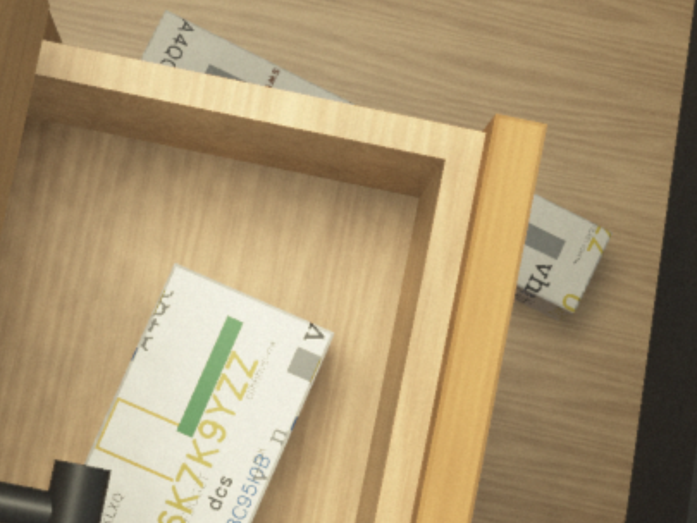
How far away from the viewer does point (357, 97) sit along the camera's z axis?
89.4 centimetres

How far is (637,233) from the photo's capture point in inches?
35.22

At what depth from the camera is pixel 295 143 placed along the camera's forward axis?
512 mm

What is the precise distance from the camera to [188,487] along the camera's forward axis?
0.512 metres
